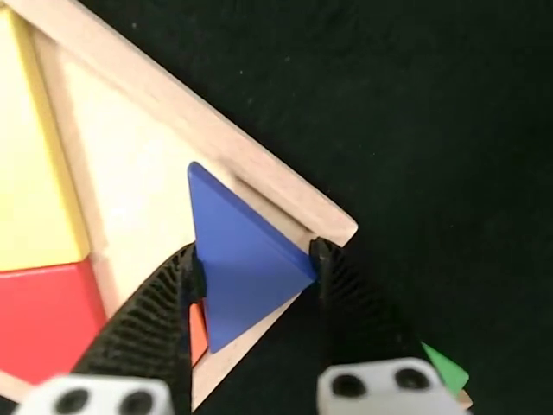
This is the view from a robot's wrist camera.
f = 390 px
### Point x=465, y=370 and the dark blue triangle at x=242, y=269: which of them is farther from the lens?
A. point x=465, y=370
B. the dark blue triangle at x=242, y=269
A

